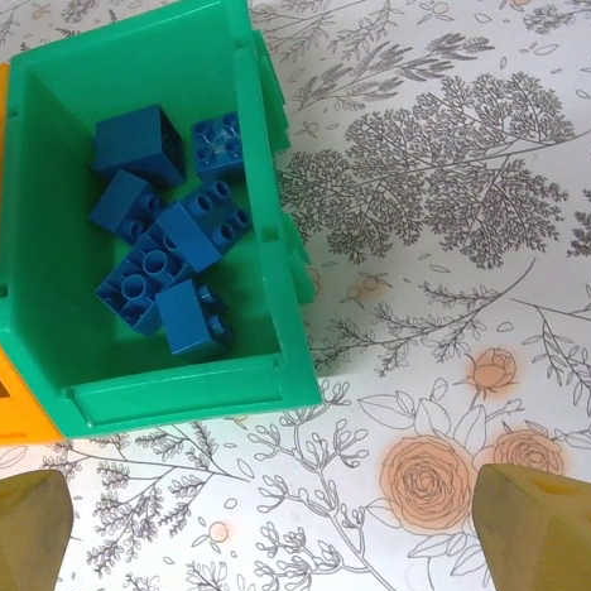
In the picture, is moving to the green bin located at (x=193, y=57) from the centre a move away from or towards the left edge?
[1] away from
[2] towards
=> 2
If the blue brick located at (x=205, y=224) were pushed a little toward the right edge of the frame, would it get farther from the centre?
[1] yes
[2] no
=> 2
